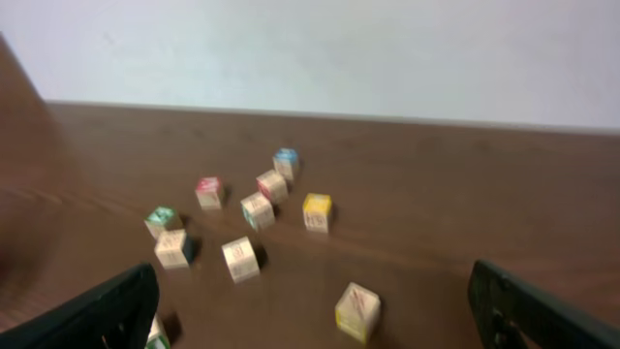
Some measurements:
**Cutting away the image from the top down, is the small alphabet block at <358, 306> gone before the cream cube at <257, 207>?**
no

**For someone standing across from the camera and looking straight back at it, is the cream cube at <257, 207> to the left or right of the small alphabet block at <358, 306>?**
right

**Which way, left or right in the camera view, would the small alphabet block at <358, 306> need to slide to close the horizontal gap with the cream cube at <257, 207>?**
left

